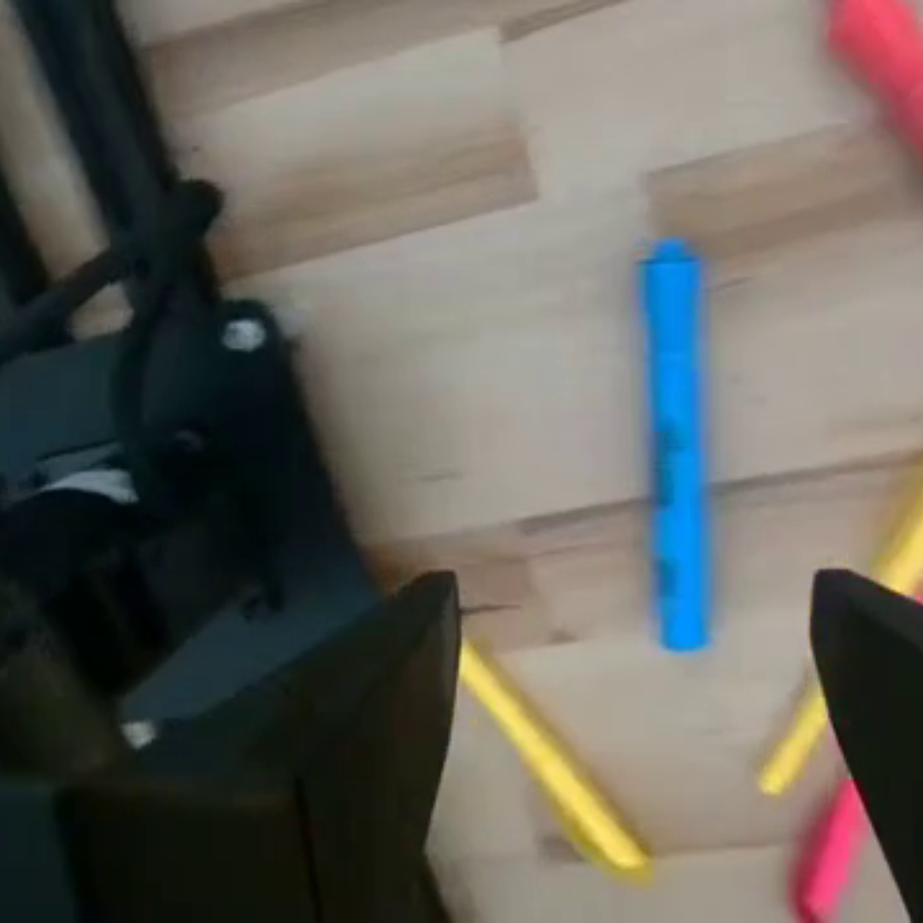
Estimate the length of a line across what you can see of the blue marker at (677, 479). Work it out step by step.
Actual span ≈ 12.1 cm
Endpoints: (670, 239), (682, 649)
Apparent span = sqrt((682 - 670)^2 + (649 - 239)^2) = 410 px
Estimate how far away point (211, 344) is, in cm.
23.1
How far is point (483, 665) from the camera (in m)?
0.278
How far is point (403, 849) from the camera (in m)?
0.083
